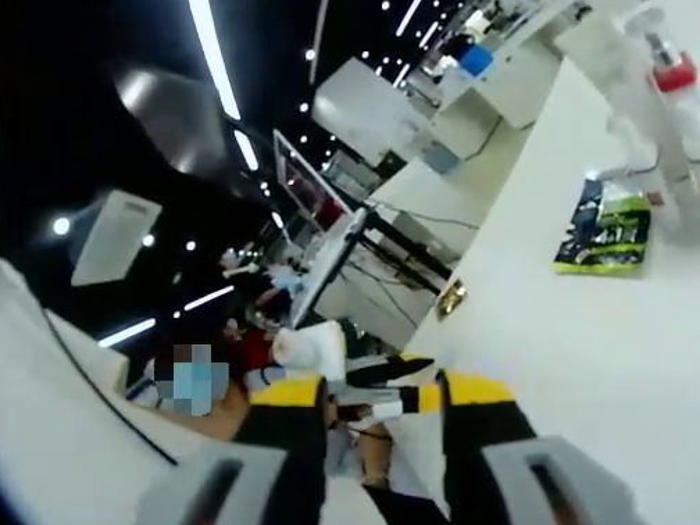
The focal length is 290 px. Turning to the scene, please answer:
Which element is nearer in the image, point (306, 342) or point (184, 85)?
point (306, 342)

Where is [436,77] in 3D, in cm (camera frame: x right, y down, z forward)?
(152.2, -343.5, 441.0)

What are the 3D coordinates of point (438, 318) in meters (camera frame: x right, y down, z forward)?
(0.139, 0.091, 0.443)

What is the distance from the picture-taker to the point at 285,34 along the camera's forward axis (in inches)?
102.56

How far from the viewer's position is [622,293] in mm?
165

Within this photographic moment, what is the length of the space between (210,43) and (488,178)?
2.787 m

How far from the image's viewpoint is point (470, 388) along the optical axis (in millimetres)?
95

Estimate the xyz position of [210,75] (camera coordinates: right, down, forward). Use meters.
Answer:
(-1.270, -1.574, 1.927)

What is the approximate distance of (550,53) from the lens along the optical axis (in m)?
1.641

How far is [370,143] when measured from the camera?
4373 mm

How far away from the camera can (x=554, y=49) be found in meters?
1.675

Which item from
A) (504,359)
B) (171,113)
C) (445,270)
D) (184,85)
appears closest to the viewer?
(504,359)

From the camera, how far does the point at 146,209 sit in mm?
2287

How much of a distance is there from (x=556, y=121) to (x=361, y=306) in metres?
1.675

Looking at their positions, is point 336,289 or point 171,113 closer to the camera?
point 171,113

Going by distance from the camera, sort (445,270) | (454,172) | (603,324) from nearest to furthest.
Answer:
1. (603,324)
2. (445,270)
3. (454,172)

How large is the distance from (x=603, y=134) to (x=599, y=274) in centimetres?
25.7

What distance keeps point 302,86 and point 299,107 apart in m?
0.484

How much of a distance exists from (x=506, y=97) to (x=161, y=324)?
6.142 m

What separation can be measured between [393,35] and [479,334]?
6035 millimetres

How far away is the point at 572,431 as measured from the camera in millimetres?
142

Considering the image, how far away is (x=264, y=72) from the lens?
3004 mm

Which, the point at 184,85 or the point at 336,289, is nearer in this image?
the point at 184,85
